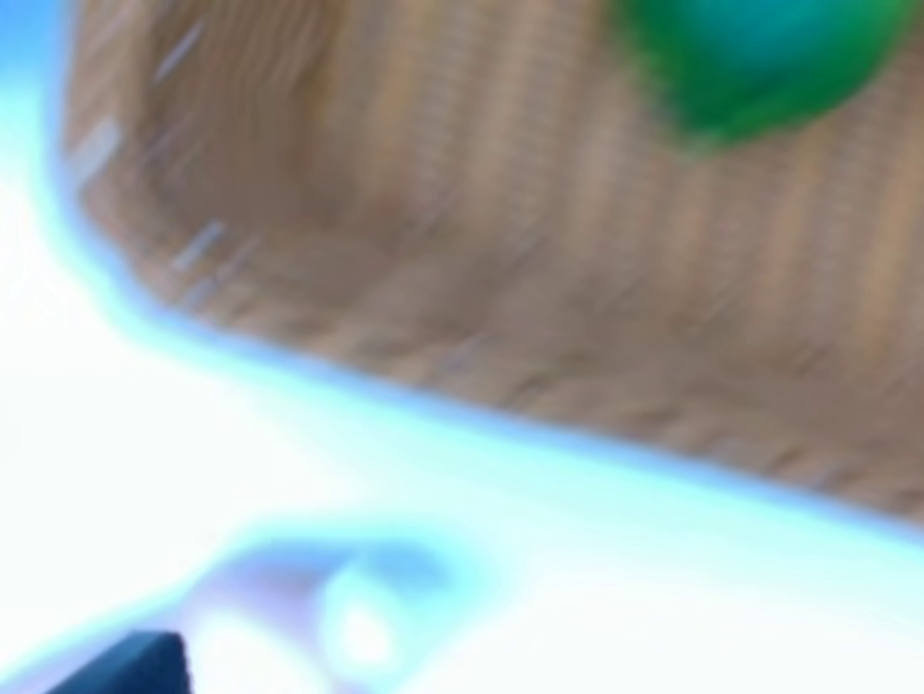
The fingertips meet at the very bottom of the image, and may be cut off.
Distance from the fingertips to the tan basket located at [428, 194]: 16 centimeters.
